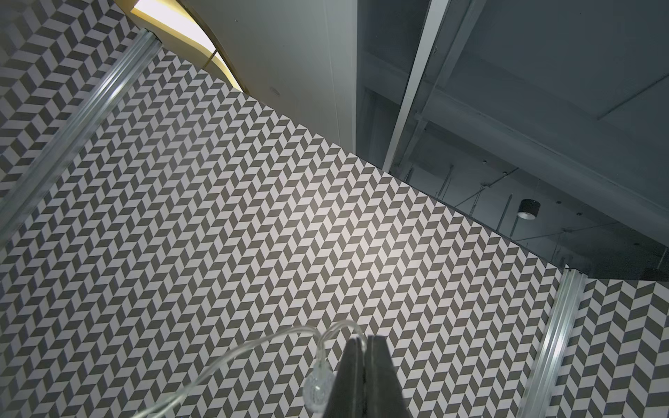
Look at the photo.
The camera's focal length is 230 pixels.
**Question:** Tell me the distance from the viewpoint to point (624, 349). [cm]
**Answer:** It's 40 centimeters away.

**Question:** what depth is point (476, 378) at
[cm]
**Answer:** Maybe 48 centimeters.

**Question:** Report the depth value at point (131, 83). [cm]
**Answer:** It's about 58 centimeters away.

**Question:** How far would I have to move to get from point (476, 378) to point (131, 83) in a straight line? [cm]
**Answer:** Somewhere around 102 centimeters.

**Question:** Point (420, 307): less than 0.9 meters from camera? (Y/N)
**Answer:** Y

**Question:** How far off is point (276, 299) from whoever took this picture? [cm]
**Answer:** Approximately 50 centimeters.

